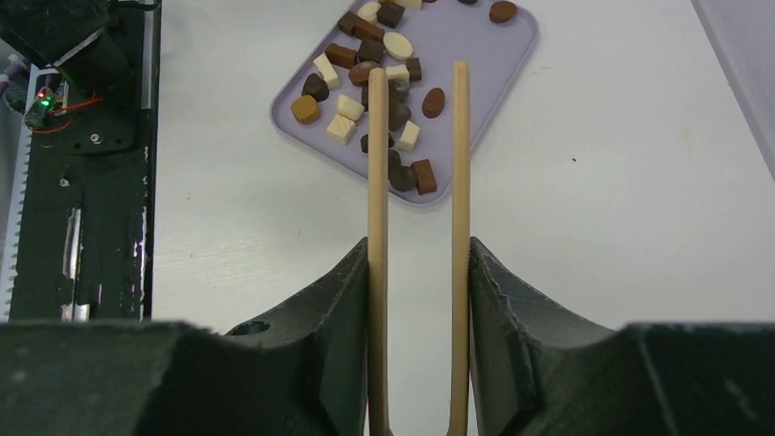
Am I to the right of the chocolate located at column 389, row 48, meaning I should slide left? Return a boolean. true
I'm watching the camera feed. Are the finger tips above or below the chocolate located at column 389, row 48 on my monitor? below
